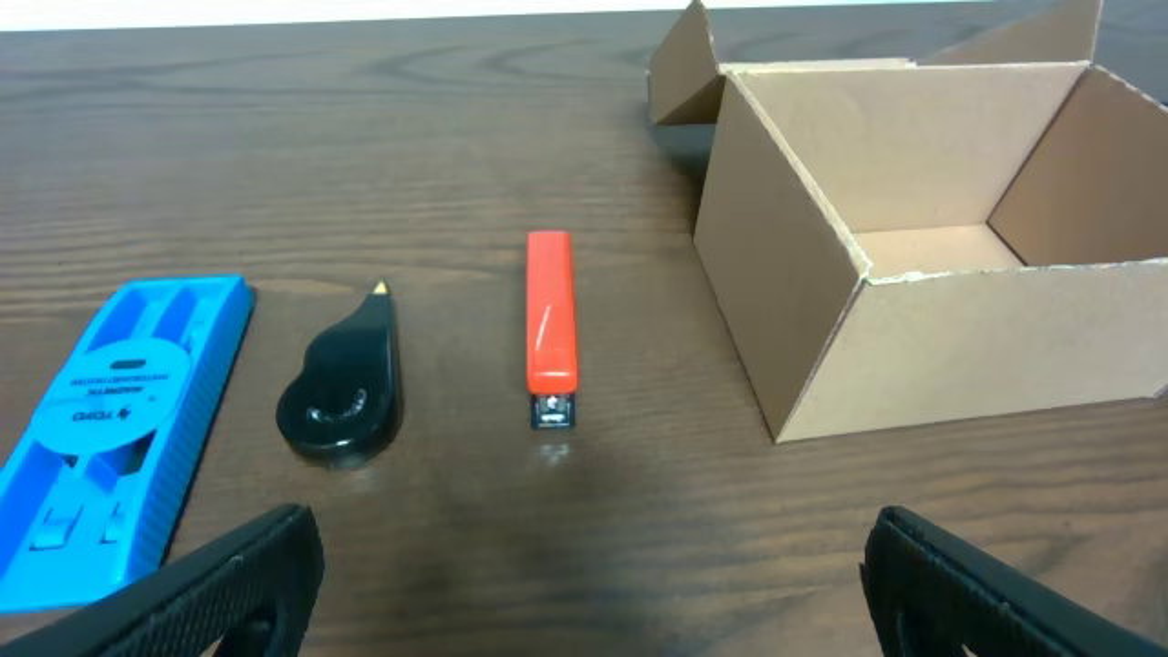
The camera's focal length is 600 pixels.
Q1. In a per-half count of items, which half's total, left or right, does the black tape dispenser not add to?
(1) right
(2) left
A1. (1) right

Q2. If a marble started at the black tape dispenser and rolled straight toward the left edge of the photo, would it cross the photo's centre line?
(1) no
(2) yes
A2. (1) no

